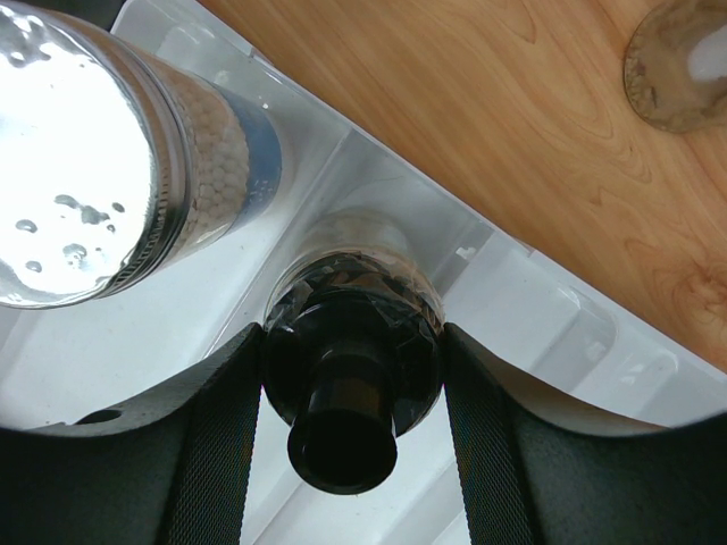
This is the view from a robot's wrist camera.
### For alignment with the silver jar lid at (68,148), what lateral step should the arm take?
left 5.1 cm

